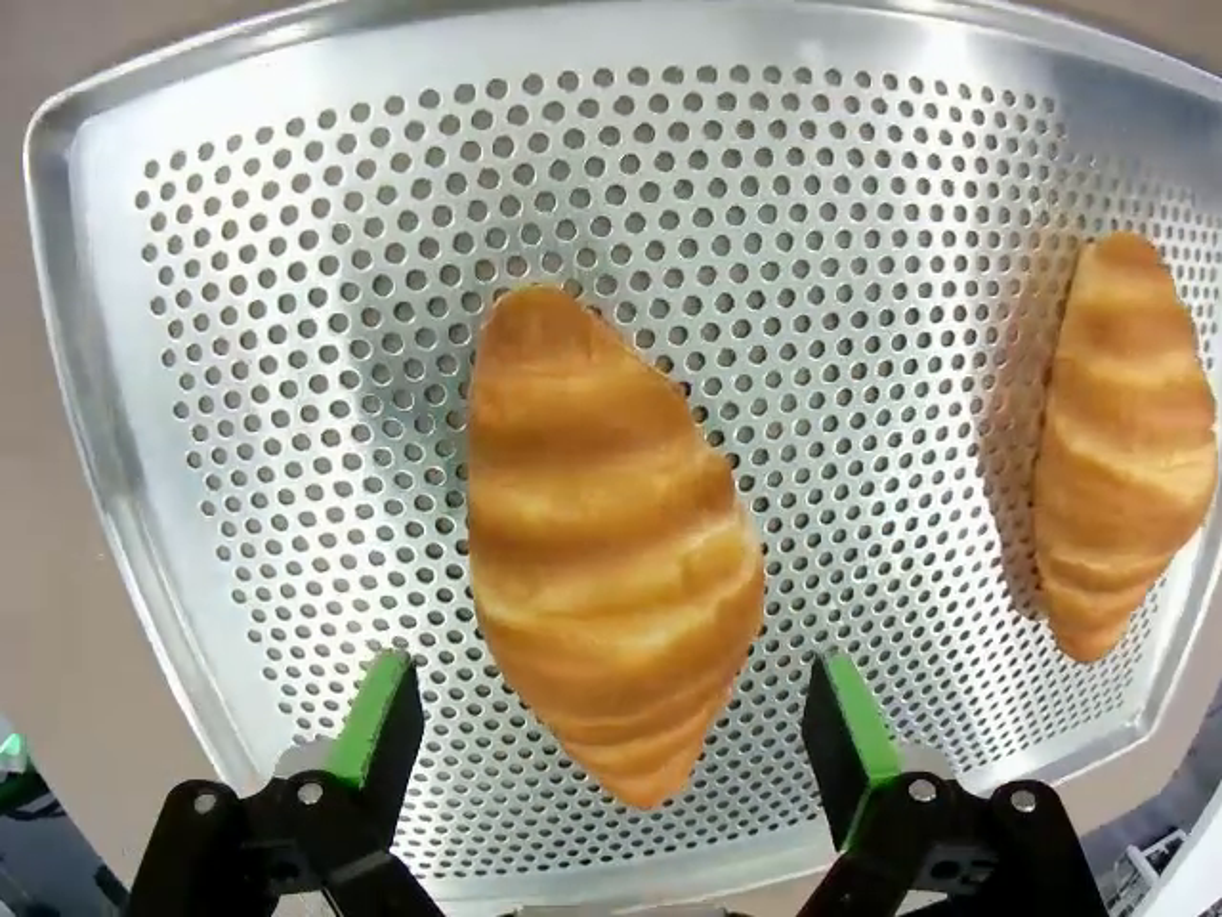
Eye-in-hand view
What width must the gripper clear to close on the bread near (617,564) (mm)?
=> approx. 63 millimetres
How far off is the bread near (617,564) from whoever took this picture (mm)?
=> approx. 138 millimetres
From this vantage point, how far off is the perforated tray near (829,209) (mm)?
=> approx. 159 millimetres
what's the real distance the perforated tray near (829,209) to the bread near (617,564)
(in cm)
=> approx. 10.2 centimetres
